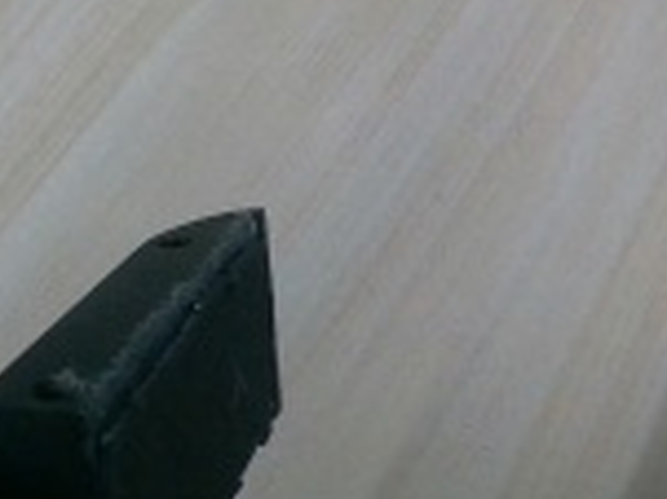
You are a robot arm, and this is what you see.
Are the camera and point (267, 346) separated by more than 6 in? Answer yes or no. no
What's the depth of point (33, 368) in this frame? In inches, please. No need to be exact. About 3 in from the camera.
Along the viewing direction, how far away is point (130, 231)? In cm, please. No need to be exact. Its depth is about 15 cm.
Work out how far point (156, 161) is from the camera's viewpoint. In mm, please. 157 mm from the camera.
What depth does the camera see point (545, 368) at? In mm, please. I'd estimate 137 mm.
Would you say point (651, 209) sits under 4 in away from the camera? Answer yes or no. no
